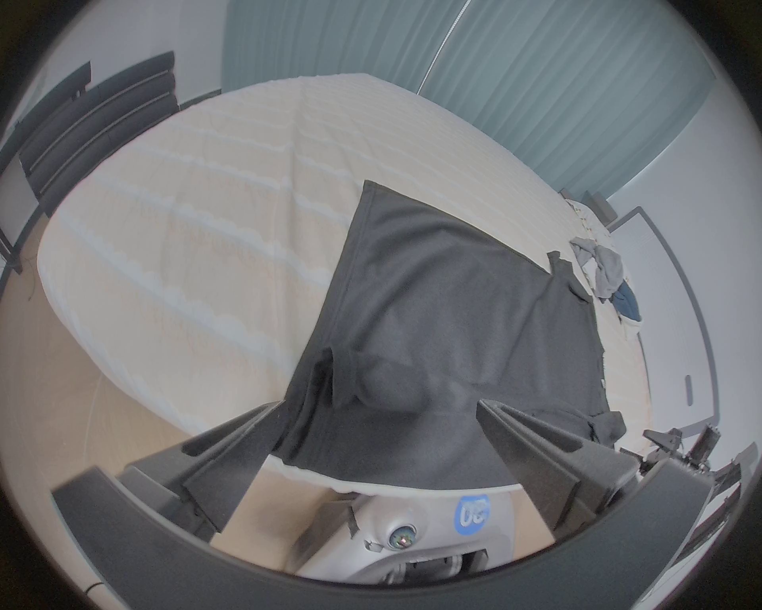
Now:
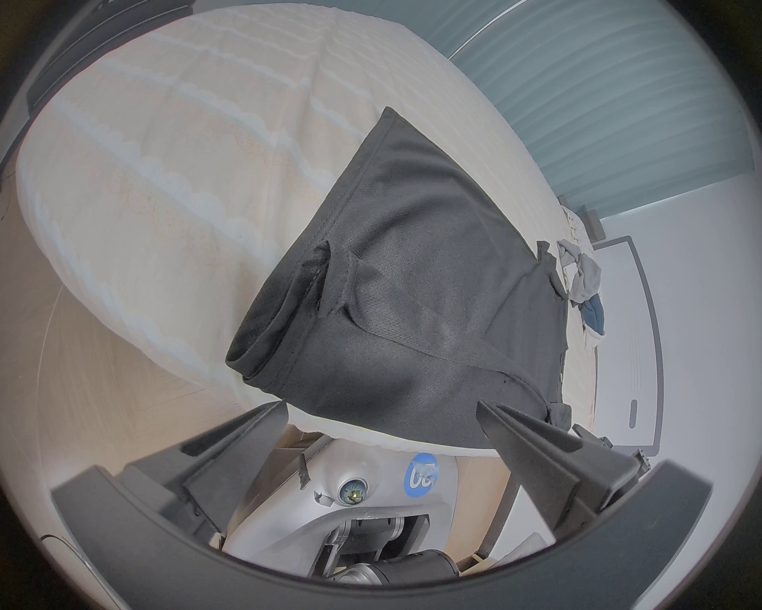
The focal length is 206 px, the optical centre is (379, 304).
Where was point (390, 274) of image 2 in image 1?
[394, 352]
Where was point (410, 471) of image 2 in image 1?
[460, 511]
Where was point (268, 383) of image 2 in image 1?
[303, 463]
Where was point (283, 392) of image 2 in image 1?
[317, 467]
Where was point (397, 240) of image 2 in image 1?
[396, 316]
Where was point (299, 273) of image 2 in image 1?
[313, 373]
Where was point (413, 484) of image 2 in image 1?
[464, 522]
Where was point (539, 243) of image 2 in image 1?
[550, 255]
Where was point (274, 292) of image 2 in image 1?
[297, 391]
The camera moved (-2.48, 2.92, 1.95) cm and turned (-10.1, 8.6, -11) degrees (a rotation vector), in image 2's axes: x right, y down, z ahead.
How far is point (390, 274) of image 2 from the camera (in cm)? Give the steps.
Match in image 1: (394, 352)
Lens distortion: small
Corrected for the turn = (394, 352) rotated by (10.1, -8.6, 11) degrees = (357, 314)
Disparity in y = 314 - 274 = 40 px
Pixels from centre = 314 - 304 = 10 px
Depth = (focal length * move down - pixels from centre * move ahead) / disparity = (206 * 2.92 - 10 * 1.95) / 40 = (601.52 - 19.5) / 40 = 582.02 / 40 = 14.6 cm
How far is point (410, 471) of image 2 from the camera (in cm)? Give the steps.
Match in image 1: (460, 511)
Lens distortion: too large to triangulate
Depth ≈ 31.5 cm
